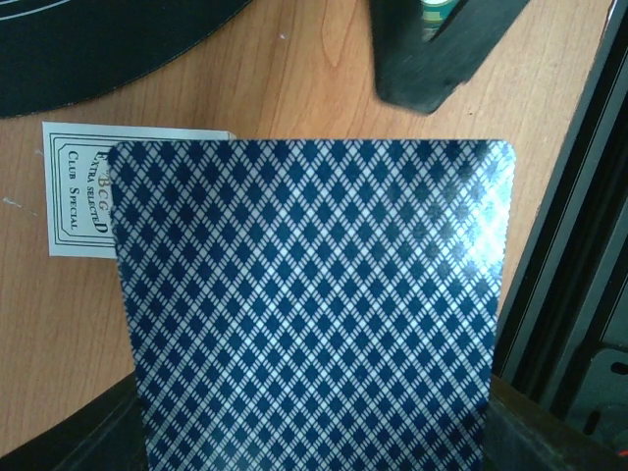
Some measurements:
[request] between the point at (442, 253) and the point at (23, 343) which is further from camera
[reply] the point at (23, 343)
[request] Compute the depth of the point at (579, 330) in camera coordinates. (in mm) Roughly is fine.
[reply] The camera is 216 mm from the point at (579, 330).
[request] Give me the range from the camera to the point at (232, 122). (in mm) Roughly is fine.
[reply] Looks like 197 mm.
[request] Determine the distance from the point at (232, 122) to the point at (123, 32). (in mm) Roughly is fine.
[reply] 68 mm or so.
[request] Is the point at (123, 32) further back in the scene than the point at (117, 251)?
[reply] Yes
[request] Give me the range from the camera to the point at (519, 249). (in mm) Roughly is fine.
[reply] Approximately 206 mm.
